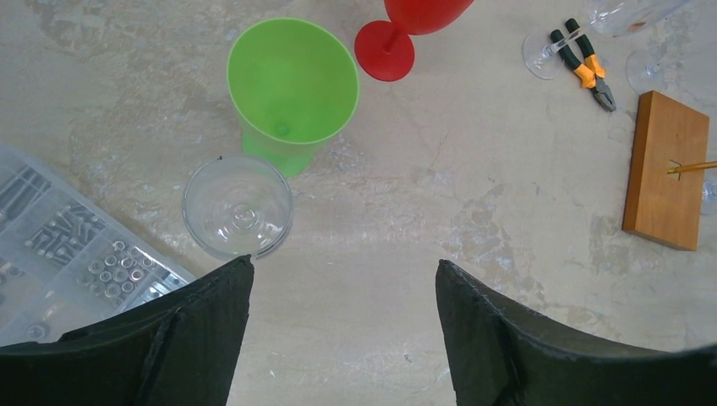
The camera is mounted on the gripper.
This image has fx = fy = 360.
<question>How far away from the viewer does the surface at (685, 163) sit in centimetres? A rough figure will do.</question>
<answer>53 cm.</answer>
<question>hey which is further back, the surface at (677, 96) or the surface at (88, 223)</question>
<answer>The surface at (677, 96).</answer>
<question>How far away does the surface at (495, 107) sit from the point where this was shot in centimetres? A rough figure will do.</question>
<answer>47 cm.</answer>
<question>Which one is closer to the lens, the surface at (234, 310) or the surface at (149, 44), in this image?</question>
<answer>The surface at (234, 310).</answer>
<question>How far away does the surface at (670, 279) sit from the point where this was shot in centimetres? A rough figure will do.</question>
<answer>53 cm.</answer>
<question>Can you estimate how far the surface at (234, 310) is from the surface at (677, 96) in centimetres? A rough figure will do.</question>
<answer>73 cm.</answer>
